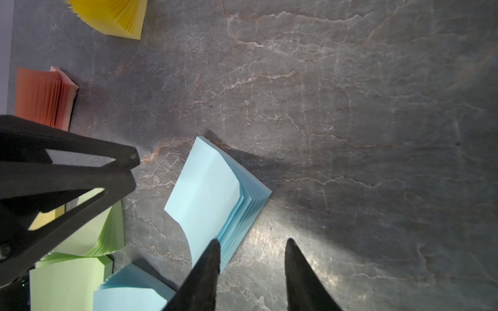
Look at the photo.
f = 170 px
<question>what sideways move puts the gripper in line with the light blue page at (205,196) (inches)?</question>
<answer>left: 1.6</answer>
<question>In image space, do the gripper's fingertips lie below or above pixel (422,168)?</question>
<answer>below</answer>
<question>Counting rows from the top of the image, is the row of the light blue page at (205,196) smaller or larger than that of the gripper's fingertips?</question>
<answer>smaller</answer>
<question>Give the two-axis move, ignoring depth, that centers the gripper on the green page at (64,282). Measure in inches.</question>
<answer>left: 9.2; down: 5.8</answer>
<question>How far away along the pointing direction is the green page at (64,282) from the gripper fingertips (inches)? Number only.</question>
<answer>2.5</answer>
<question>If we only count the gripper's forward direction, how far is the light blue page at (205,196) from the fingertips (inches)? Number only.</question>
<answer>2.2</answer>
